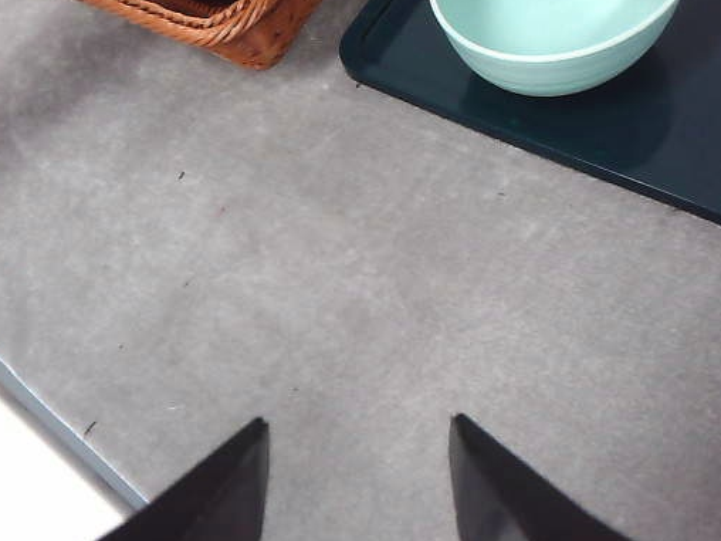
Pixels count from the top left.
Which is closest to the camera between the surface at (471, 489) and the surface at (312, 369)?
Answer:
The surface at (471, 489)
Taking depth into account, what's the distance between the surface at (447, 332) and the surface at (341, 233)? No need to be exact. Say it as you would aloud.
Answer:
Eighty-three millimetres
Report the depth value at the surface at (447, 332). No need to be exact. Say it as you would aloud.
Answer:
Three hundred five millimetres
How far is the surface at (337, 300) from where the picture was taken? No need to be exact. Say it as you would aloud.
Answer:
Three hundred twenty-nine millimetres
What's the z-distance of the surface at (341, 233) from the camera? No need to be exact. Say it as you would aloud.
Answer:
Three hundred forty-six millimetres
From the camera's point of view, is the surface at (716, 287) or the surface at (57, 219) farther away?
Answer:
The surface at (57, 219)
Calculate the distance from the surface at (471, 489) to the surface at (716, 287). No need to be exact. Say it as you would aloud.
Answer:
Two hundred twenty-four millimetres
